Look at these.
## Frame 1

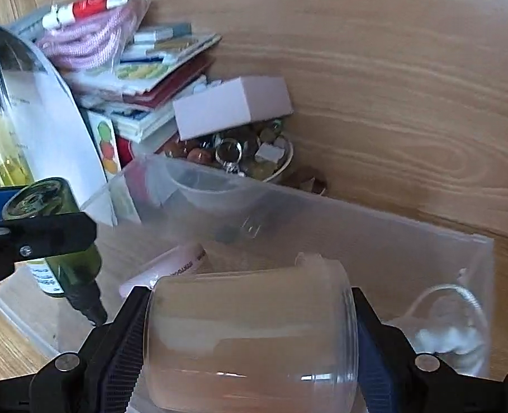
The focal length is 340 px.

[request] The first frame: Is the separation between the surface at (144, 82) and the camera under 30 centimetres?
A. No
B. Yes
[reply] B. Yes
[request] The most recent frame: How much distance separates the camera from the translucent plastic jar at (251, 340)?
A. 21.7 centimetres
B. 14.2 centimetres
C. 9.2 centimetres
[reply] C. 9.2 centimetres
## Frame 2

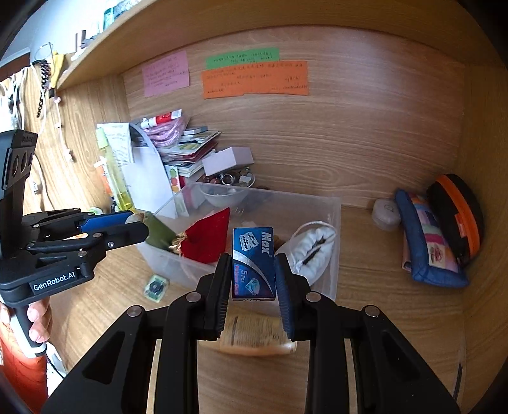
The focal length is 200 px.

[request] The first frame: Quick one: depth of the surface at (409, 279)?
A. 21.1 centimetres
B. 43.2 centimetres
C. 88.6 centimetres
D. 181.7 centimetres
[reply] A. 21.1 centimetres
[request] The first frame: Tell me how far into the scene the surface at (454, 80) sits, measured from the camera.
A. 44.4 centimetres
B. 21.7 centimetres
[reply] B. 21.7 centimetres
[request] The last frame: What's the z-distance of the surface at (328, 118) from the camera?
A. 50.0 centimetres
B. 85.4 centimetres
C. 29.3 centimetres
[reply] C. 29.3 centimetres
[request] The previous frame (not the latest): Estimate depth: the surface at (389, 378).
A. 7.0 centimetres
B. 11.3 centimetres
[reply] A. 7.0 centimetres
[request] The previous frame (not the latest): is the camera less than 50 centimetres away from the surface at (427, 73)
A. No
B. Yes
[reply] B. Yes
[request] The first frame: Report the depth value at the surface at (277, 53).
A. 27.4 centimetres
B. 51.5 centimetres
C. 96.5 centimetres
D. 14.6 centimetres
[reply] A. 27.4 centimetres
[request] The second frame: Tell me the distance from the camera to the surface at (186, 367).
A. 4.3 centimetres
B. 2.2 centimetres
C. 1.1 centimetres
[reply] A. 4.3 centimetres
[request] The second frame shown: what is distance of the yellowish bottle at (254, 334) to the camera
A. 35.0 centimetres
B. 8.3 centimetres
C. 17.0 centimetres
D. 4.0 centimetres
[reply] C. 17.0 centimetres
